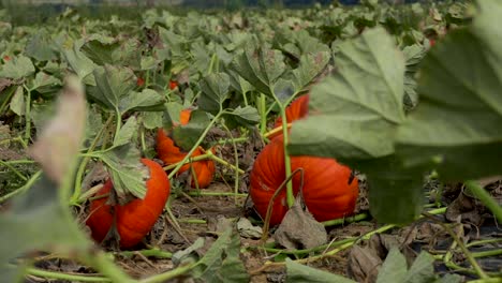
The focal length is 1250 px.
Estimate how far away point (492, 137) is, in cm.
171.0
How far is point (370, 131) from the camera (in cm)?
182.9
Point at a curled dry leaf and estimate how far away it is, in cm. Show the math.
Pixel: (62, 132)
Opposite edges: (48, 176), (78, 79)
Size in the image = √((78 − 48)² + (176 − 79)²) = 102 px
Actual size ≈ 12.3 cm
Depth = focal length × actual size ÷ size in the image = 1250 × 12.3 ÷ 102 = 150.7 cm
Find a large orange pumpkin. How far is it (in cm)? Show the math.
Pixel: (315, 189)
Opposite edges: (251, 174), (356, 195)
Size in the image = √((356 − 251)² + (195 − 174)²) = 107 px
Actual size ≈ 25.0 cm
Depth = focal length × actual size ÷ size in the image = 1250 × 25.0 ÷ 107 = 292.1 cm
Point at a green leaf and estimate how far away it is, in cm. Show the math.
Pixel: (355, 103)
Opposite edges: (324, 155), (392, 39)
Size in the image = √((392 − 324)² + (155 − 39)²) = 134 px
Actual size ≈ 19.7 cm
Depth = focal length × actual size ÷ size in the image = 1250 × 19.7 ÷ 134 = 183.8 cm
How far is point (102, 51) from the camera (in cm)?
351.2
